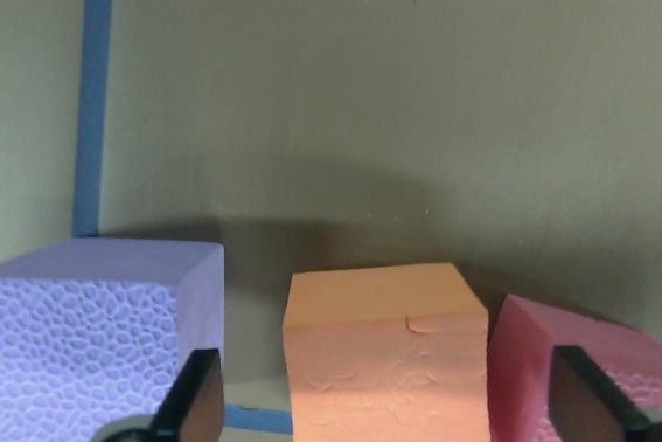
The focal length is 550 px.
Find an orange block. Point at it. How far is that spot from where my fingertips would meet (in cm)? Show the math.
Where the fingertips would meet: at (386, 350), depth ~ 15.9 cm
Orange block: at (385, 343), depth ~ 15.9 cm
Ahead = object depth - fingertip depth = 15.9 - 15.9 = 0.0 cm
Right of the fingertips ~ 0.0 cm
Down from the fingertips ~ -0.2 cm
Straight-line distance = sqrt(ahead**2 + right**2 + down**2) = sqrt(0.0**2 + 0.0**2 + (-0.2)**2) = 0.2 cm
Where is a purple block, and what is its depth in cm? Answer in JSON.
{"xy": [84, 325], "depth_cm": 15.1}
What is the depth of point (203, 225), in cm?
21.0
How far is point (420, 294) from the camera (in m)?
0.177
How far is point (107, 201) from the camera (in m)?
0.208
